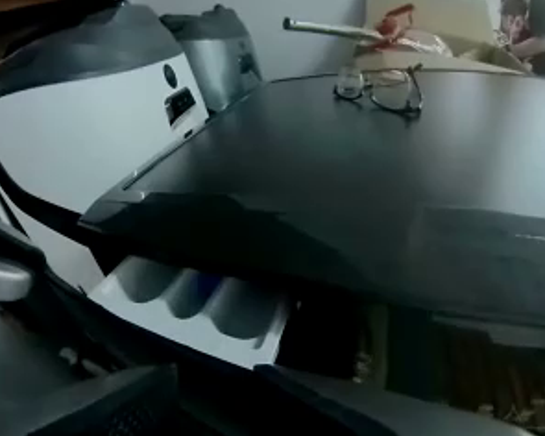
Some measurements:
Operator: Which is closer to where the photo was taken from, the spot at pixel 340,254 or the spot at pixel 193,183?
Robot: The spot at pixel 340,254.
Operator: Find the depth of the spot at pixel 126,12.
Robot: 0.405 metres.
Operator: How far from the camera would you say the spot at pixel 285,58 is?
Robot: 1.383 metres.
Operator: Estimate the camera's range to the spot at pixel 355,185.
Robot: 0.186 metres.
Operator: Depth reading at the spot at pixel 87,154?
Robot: 0.382 metres.
